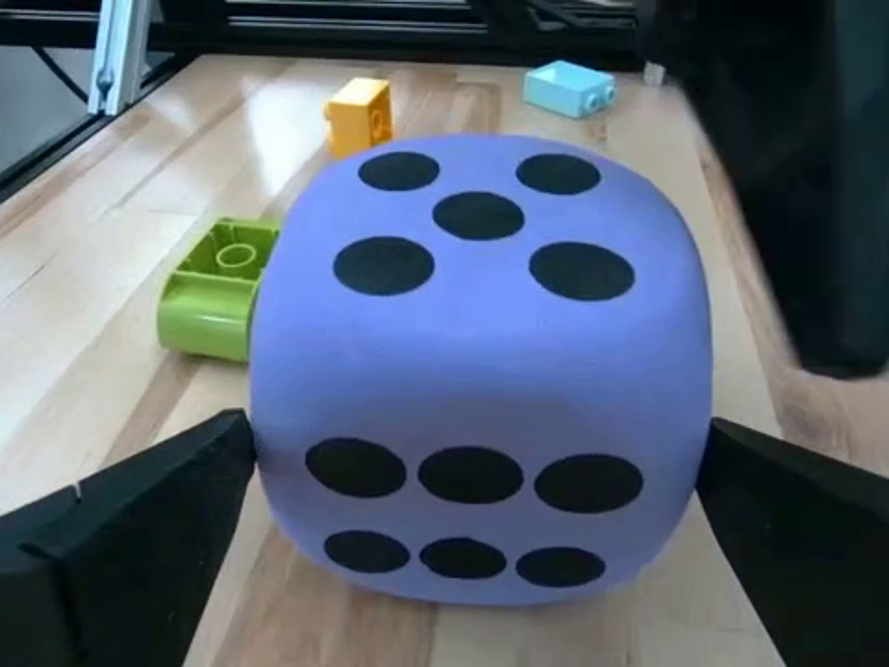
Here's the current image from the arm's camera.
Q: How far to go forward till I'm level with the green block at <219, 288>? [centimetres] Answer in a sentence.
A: The remaining forward travel before the fingers are even with the green block at <219, 288> is 9.0 centimetres.
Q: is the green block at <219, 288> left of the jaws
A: Yes
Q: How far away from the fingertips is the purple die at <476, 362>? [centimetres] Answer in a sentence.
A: From the fingertips, the distance to the purple die at <476, 362> comes to 2.6 centimetres.
